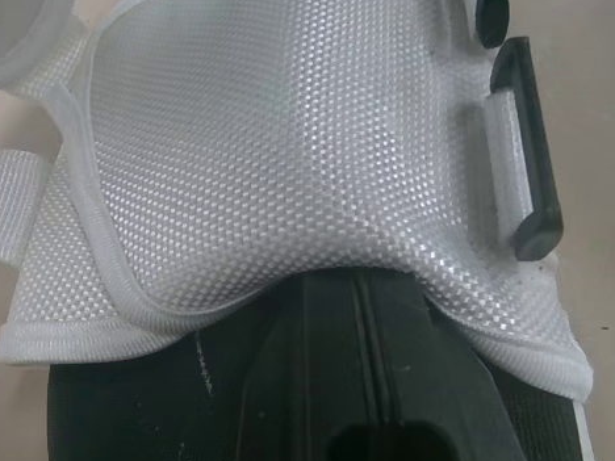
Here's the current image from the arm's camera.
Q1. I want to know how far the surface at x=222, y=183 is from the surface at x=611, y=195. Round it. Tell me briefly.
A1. Approximately 4 inches.

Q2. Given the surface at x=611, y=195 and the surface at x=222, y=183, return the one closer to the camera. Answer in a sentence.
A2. That would be the surface at x=222, y=183.

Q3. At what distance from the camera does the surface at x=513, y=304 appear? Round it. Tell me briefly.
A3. About 3 inches.

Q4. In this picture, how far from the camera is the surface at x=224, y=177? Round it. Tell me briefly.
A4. Around 3 inches.

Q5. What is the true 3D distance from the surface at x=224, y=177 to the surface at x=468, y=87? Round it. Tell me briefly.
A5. About 2 inches apart.

